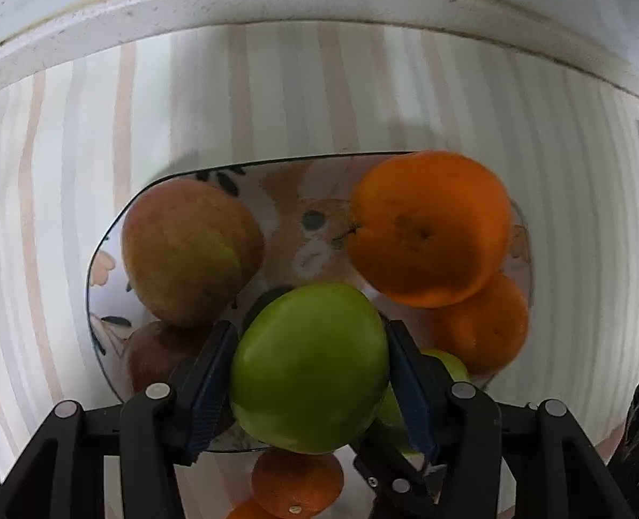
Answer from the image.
Input: how far apart the red apple located at (x=156, y=353) and the plate located at (x=102, y=246)
Reply in plain English.
Output: ~7 cm
Input: Find the distance between the red apple located at (x=156, y=353) and the camera. Reply in plain English.
Output: It's roughly 12 cm from the lens.
Input: Quick one: depth of the surface at (x=149, y=42)? Reply in plain English.
Output: Maybe 17 cm.
